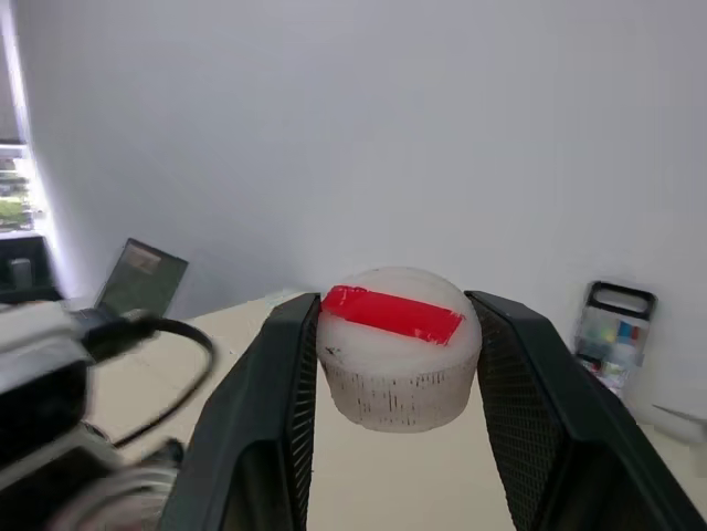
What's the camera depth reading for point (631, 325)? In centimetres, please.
Roughly 54.6 centimeters from the viewpoint.
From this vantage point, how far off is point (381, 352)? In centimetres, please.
I'd estimate 8.2 centimeters.
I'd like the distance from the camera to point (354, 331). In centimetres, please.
8.6 centimeters or so.
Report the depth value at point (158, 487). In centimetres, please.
It's 14.1 centimeters away.
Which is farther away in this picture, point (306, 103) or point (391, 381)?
It's point (306, 103).
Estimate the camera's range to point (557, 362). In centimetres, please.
Roughly 6.8 centimeters.
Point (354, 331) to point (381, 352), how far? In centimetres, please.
About 0.7 centimeters.
